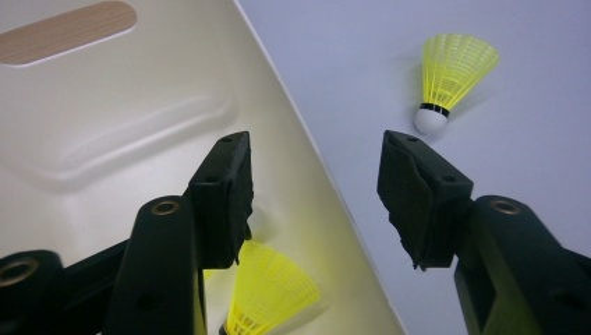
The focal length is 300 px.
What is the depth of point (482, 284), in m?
0.069
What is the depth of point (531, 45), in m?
0.326
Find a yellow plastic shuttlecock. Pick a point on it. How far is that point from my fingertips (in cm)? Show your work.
Where the fingertips would meet: pixel (322, 172), depth ~ 11.2 cm
Yellow plastic shuttlecock: pixel (269, 293), depth ~ 21.4 cm
Forward = object depth - fingertip depth = 21.4 - 11.2 = 10.2 cm
Right of the fingertips ~ -2.8 cm
Down from the fingertips ~ 8.7 cm
Total distance = sqrt(forward**2 + right**2 + down**2) = sqrt(10.2**2 + (-2.8)**2 + 8.7**2) = 13.7 cm
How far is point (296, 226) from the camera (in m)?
0.255
